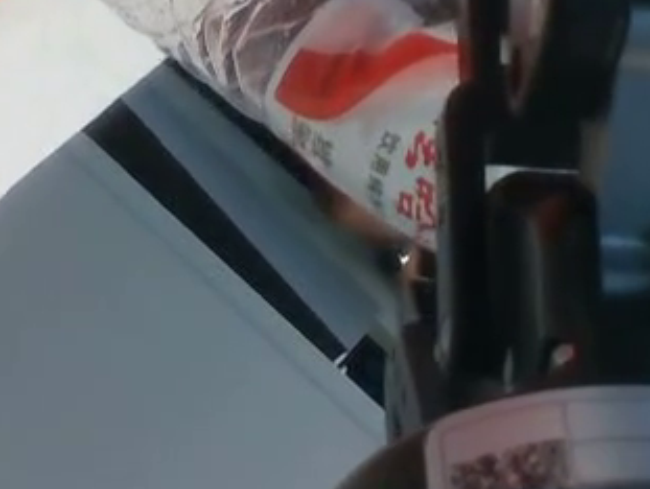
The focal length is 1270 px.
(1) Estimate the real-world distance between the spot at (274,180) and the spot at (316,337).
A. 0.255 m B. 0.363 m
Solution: A. 0.255 m
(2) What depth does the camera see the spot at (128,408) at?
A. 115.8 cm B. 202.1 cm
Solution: A. 115.8 cm
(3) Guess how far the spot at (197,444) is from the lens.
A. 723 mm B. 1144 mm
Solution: B. 1144 mm
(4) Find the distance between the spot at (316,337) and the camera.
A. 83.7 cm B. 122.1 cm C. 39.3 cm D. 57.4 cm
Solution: B. 122.1 cm
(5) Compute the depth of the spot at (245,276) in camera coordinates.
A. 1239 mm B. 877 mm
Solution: A. 1239 mm
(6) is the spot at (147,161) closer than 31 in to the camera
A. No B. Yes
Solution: A. No
